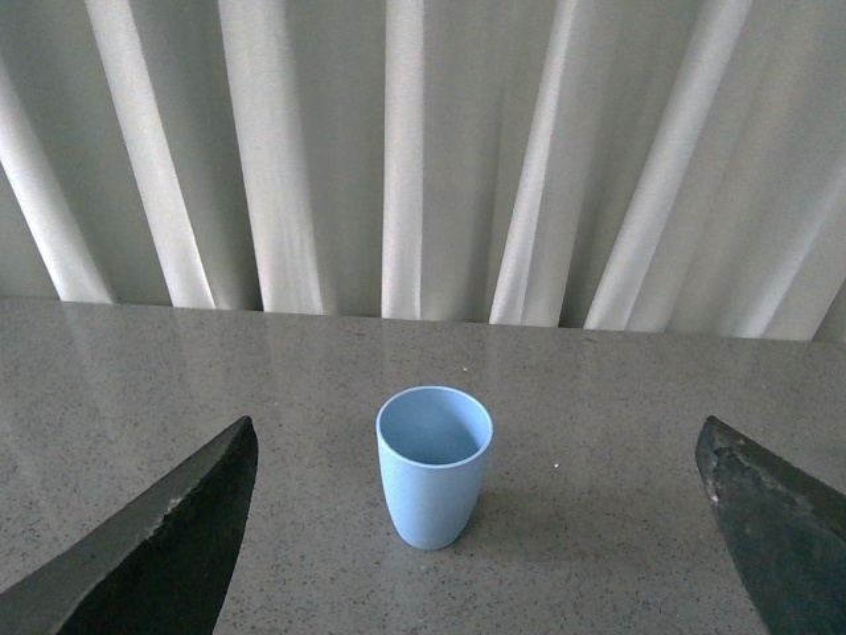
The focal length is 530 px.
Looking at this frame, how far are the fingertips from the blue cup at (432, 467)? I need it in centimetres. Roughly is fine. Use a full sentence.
The separation between the fingertips and the blue cup at (432, 467) measures 23 centimetres.

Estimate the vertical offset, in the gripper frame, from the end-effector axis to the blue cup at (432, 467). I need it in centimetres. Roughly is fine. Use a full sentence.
For the arm to point straight at the blue cup at (432, 467), its up/down shift in the gripper's frame is 17 centimetres down.

